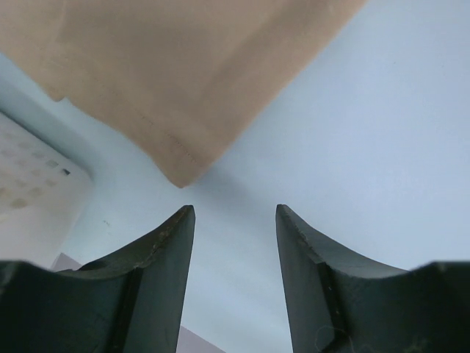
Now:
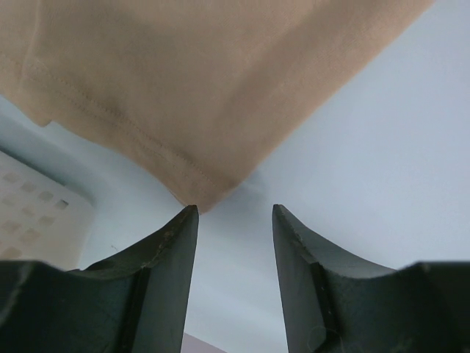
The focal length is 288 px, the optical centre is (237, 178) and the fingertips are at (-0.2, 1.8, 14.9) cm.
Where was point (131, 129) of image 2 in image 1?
[128, 109]
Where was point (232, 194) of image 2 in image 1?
[209, 169]
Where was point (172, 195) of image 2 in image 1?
[159, 170]
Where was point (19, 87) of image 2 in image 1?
[41, 68]
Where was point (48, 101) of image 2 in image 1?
[64, 81]
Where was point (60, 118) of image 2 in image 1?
[71, 96]
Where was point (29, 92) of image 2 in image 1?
[49, 72]
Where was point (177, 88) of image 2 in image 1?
[168, 75]
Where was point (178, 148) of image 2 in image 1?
[166, 127]
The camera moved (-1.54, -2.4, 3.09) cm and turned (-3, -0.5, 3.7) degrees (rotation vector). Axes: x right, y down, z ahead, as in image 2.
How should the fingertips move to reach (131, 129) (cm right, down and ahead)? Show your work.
In image 1: (128, 109)
Lens distortion: small
Without the rotation = (128, 109) rotated by (3, 0.5, -3.7) degrees = (125, 100)
Parallax in y = 100 - 129 = -29 px
Pixels from centre = 100 - 178 = -78 px
Depth = (focal length * move down - pixels from centre * move ahead) / parallax = (288 * (-2.4) - (-78) * 3.09) / (-29) = (-691.2 - (-241.02)) / (-29) = -450.18 / (-29) = 15.5 cm
Right of the camera = (x - centre x) * depth / focal length = (131 - 237) * 15.5 / 288 = -5.7 cm
Down from the camera = (y - centre y) * depth / focal length = (129 - 178) * 15.5 / 288 = -2.6 cm
Offset = (right, down, depth) - fingertips = (-5.7, -2.6, 15.5) - (-0.2, 1.8, 14.9) = (-5.5, -4.4, 0.6) cm
Would the fingertips close on that exact spot? no
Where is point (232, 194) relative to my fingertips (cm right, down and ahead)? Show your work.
In image 1: (209, 169)
Lens distortion: small
Without the rotation = (209, 169) rotated by (3, 0.5, -3.7) degrees = (210, 156)
Parallax in y = 156 - 194 = -38 px
Pixels from centre = 156 - 178 = -22 px
Depth = (focal length * move down - pixels from centre * move ahead) / parallax = (288 * (-2.4) - (-22) * 3.09) / (-38) = (-691.2 - (-67.98)) / (-38) = -623.22 / (-38) = 16.4 cm
Right of the camera = (x - centre x) * depth / focal length = (232 - 237) * 16.4 / 288 = -0.3 cm
Down from the camera = (y - centre y) * depth / focal length = (194 - 178) * 16.4 / 288 = 0.9 cm
Offset = (right, down, depth) - fingertips = (-0.3, 0.9, 16.4) - (-0.2, 1.8, 14.9) = (-0.1, -0.9, 1.5) cm
Would the fingertips close on that exact spot? no
